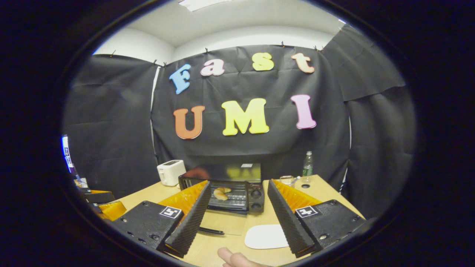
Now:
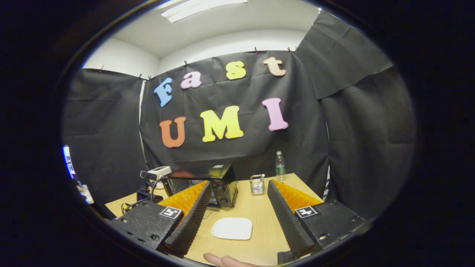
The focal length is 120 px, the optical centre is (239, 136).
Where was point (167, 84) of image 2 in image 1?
[185, 71]
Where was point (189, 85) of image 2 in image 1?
[210, 72]
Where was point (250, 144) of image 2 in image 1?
[275, 141]
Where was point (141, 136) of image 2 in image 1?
[151, 125]
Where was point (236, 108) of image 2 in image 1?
[263, 101]
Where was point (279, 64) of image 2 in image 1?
[307, 61]
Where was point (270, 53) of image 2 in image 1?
[298, 49]
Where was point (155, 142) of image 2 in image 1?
[167, 133]
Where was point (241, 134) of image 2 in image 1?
[266, 129]
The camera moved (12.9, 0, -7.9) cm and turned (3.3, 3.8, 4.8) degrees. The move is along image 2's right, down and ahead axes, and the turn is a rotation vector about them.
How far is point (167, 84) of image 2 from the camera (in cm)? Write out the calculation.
Same point in image 1: (185, 71)
Lens distortion: too large to triangulate
Estimated depth: about 114.0 cm
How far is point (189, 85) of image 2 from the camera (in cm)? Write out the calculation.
Same point in image 1: (210, 72)
Lens distortion: too large to triangulate
Estimated depth: about 110.1 cm
